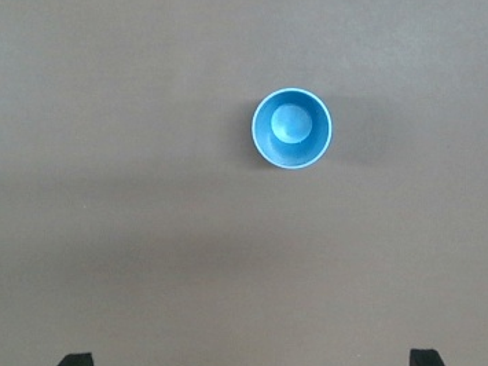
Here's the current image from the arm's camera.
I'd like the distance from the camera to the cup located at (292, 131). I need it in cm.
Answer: Around 61.8 cm
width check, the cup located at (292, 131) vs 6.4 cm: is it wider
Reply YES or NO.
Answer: YES
